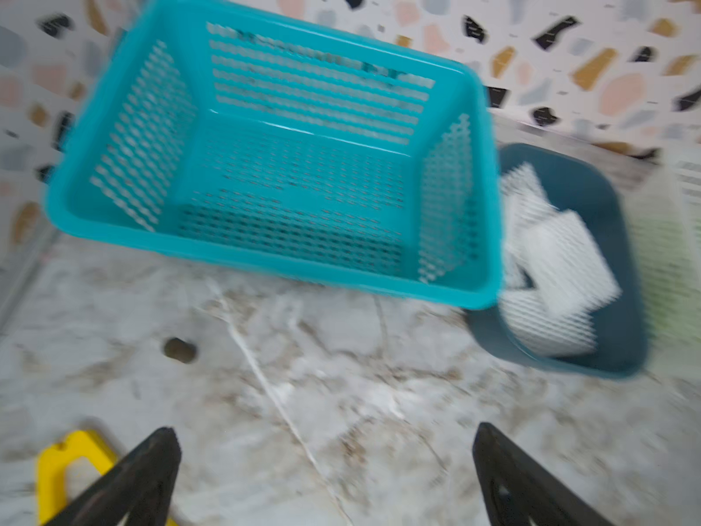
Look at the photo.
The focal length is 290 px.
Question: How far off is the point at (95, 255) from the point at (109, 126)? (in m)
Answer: 0.124

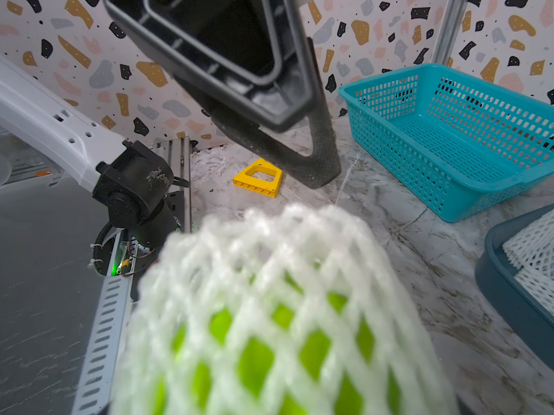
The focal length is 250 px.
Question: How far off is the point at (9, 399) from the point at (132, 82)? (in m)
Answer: 0.523

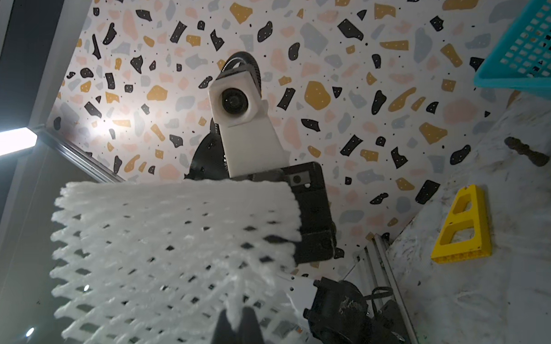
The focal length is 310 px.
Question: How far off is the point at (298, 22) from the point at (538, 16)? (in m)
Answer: 0.403

